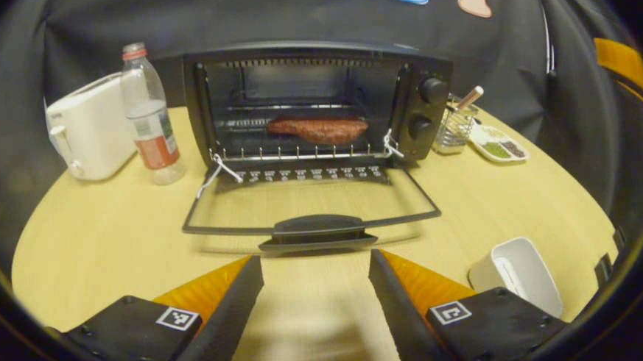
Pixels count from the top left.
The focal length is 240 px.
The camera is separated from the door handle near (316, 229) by 0.219 meters.
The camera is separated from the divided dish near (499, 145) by 0.425 meters.
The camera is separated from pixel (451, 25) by 0.492 meters.
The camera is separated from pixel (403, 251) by 0.247 meters.
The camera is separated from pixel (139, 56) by 0.186 meters.
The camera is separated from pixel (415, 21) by 0.479 meters.
